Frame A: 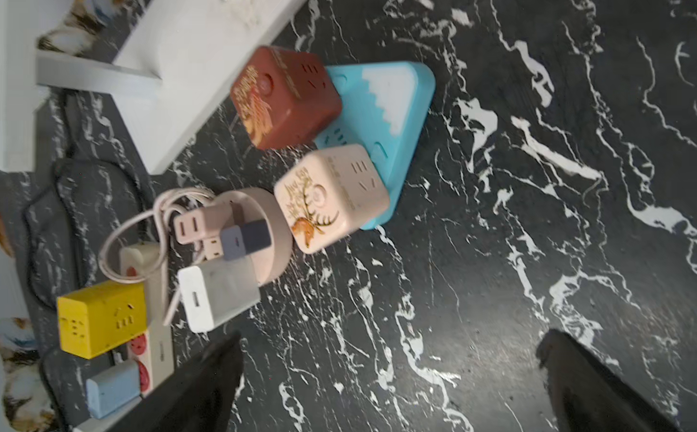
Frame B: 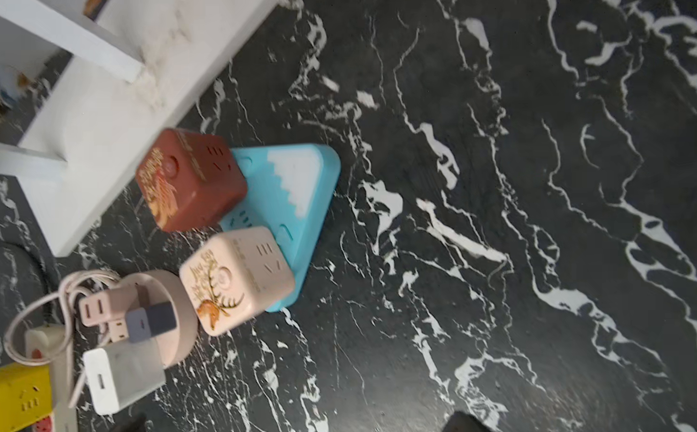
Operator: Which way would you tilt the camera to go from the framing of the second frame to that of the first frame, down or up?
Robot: down
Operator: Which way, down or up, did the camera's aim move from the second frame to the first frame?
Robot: down
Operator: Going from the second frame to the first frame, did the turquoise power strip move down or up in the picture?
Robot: up
